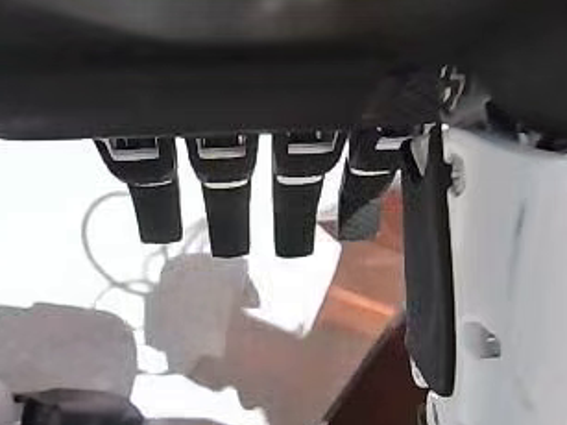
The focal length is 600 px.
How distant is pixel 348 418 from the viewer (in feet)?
1.20

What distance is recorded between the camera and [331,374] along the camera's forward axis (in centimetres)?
59.5

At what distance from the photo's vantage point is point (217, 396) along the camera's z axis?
0.56m

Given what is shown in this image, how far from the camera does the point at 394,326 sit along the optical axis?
344 mm

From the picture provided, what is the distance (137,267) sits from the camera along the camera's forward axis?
0.58 metres

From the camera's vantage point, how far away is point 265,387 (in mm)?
574

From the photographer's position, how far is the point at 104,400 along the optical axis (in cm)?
51.6

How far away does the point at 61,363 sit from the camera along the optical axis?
529mm

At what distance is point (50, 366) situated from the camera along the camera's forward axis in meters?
0.53
